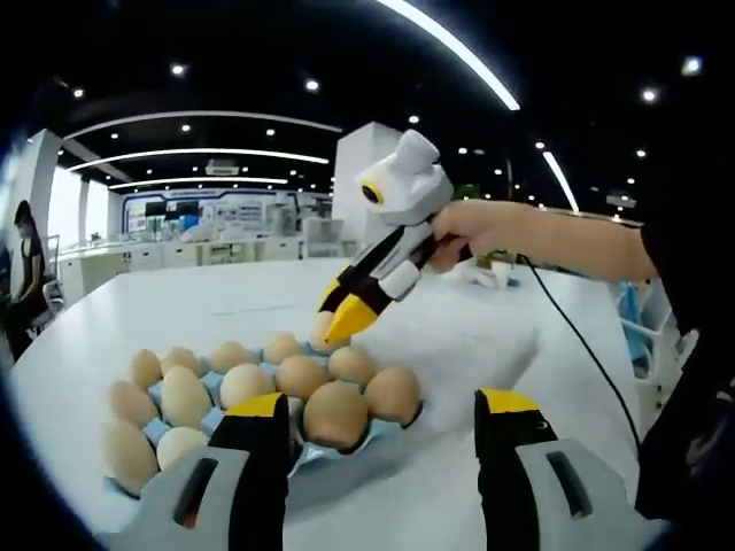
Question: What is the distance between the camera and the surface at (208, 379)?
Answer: 14.5 cm

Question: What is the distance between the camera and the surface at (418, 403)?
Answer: 16.0 cm

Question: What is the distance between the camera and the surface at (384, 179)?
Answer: 20.9 cm

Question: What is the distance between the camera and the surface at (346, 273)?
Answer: 26.0 cm

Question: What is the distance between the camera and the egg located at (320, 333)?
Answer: 21.6 cm

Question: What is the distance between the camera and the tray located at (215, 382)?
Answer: 14.4 cm

